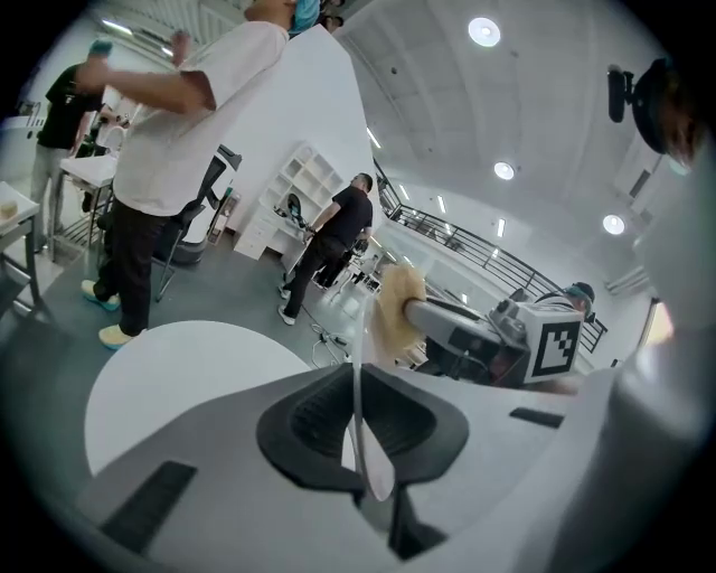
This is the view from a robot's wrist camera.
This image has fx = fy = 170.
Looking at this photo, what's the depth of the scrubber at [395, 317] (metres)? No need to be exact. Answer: about 0.19 m
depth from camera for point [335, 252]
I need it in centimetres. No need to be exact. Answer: about 155 cm
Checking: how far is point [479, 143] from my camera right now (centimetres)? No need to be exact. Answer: about 329 cm
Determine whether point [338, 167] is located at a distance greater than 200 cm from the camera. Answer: yes
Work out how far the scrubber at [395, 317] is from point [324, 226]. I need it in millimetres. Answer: about 1499 mm
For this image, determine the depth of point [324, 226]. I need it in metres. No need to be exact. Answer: about 1.53 m
